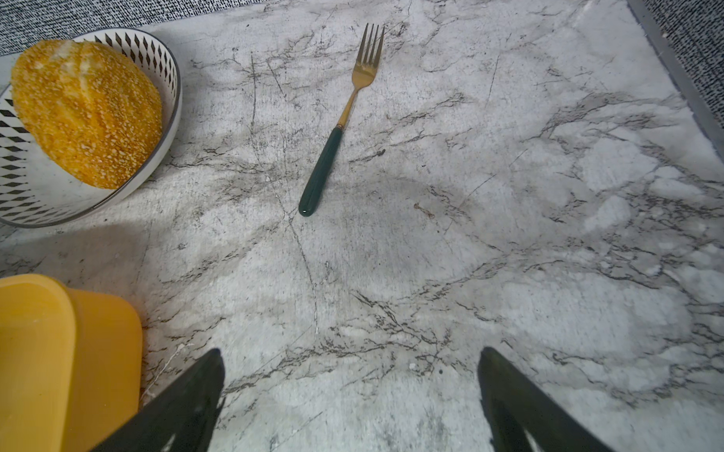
Question: I'd like to know which is nearer the camera: the box at [46, 354] or the spot at [162, 52].
Answer: the box at [46, 354]

Question: Which is farther away in this picture, the spot at [81, 143] or the spot at [633, 47]?
Answer: the spot at [633, 47]

Question: How far from the camera would you say the green-handled fork at [339, 122] is? I need it in m. No need to be exact.
Answer: 0.25 m

Question: Any idea how far the box at [46, 354] is from the green-handled fork at [339, 122]? I need it in m. No need to be exact.
Answer: 0.31 m

Question: How far apart, point to point, are the spot at [432, 356] and the spot at [371, 252]? I need it in m. No need to be exact.
Answer: 0.08 m

Question: Does the gap between the lens and the spot at [140, 389] exceed 0.4 m?
Answer: no

Question: For this image, is the spot at [86, 101] less than 0.4 m away from the camera?
Answer: yes

